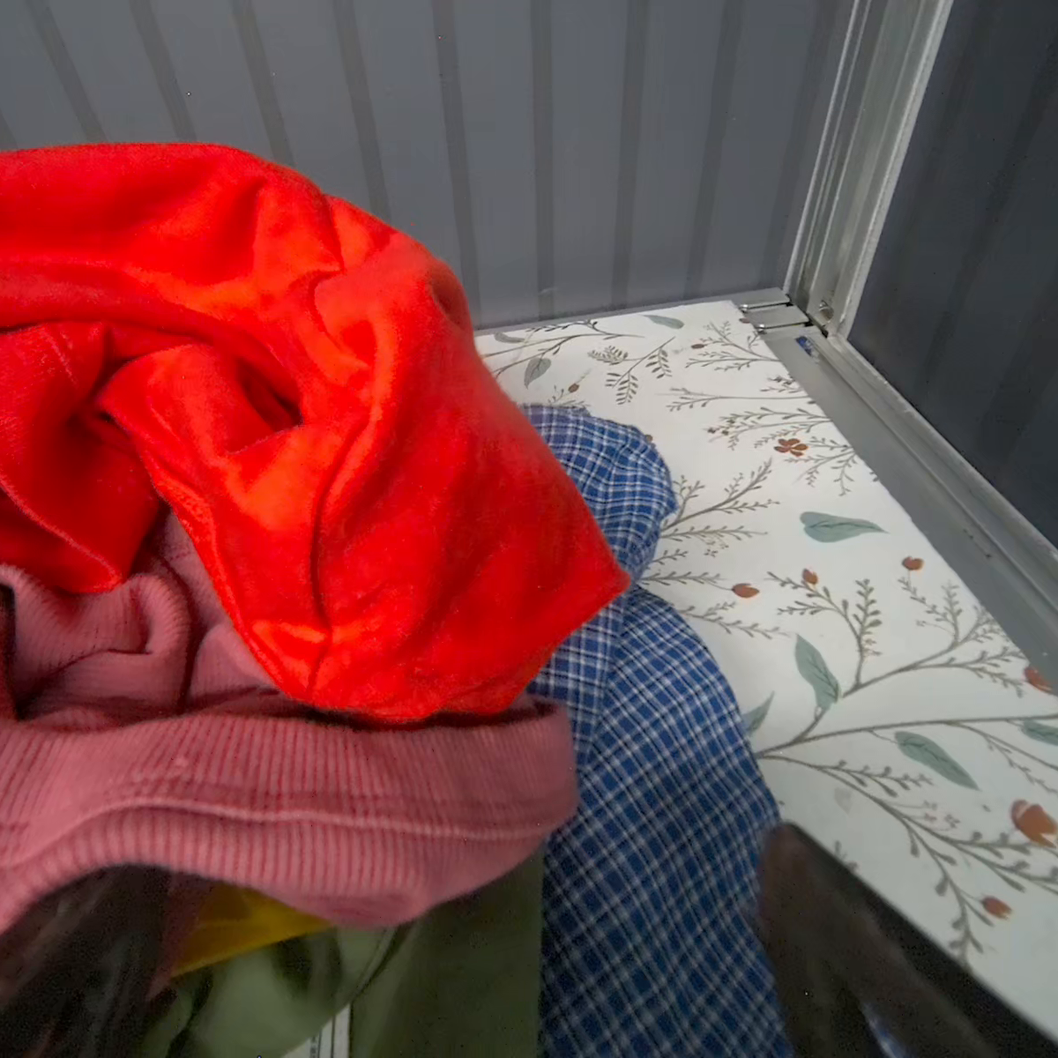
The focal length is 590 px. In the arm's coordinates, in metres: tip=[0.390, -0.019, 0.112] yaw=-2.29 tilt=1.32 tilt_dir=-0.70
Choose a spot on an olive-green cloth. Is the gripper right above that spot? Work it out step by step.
Olive-green cloth: at (439, 982)
Spot straight below the gripper: (467, 880)
Offset right in the picture ≈ -0.010 m
Offset up in the picture ≈ -0.004 m
Picture right, in the arm's axes = (cos(yaw), sin(yaw)) = (cos(-2.29), sin(-2.29)) = (-0.659, -0.752)
Picture up, in the arm's axes = (-sin(yaw), cos(yaw)) = (0.752, -0.659)
Move = offset right × picture right + offset up × picture up = -0.010 × (-0.659, -0.752) + (-0.004) × (0.752, -0.659) = (0.004, 0.010) m
New position = tip + move = (0.390, -0.019) + (0.004, 0.010) = (0.394, -0.009) m
Distance to move = √(0.004² + 0.010²) = 0.011 m
Lined up (within 0.02 m)? 0.011 < 0.02, so yes
